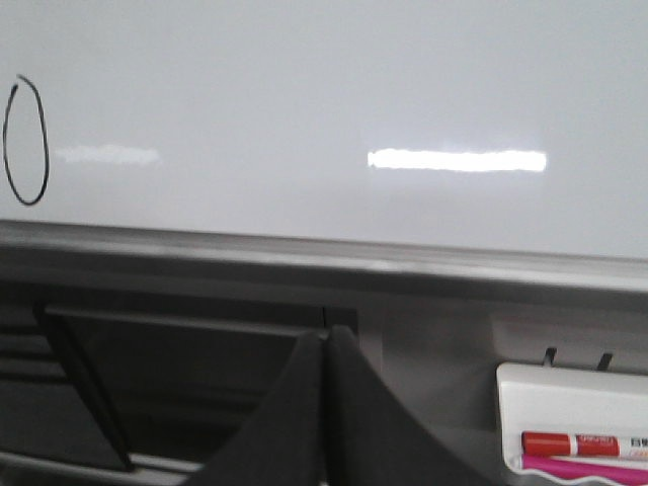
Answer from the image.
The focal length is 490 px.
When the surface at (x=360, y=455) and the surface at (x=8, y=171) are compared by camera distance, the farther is the surface at (x=8, y=171).
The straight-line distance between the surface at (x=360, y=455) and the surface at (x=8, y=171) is 37.4 centimeters.
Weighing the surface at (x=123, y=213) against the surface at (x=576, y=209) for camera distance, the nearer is the surface at (x=576, y=209).
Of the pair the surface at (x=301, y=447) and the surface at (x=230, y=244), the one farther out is the surface at (x=230, y=244).
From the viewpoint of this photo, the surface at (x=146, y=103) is 32.5 centimeters away.
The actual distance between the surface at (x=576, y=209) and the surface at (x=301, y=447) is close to 26.0 centimeters.
